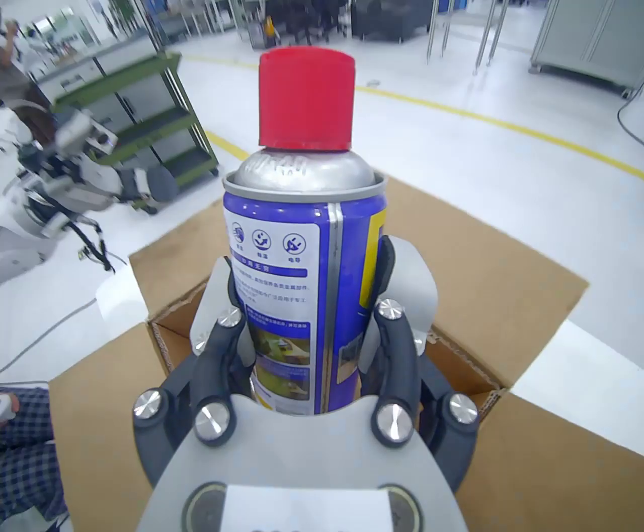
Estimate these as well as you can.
Looking at the red cap, how wide is it? Use mm.
around 30 millimeters
need distance the spray can at (x=305, y=205) to the red cap at (x=307, y=85)
Use mm.
around 35 millimeters
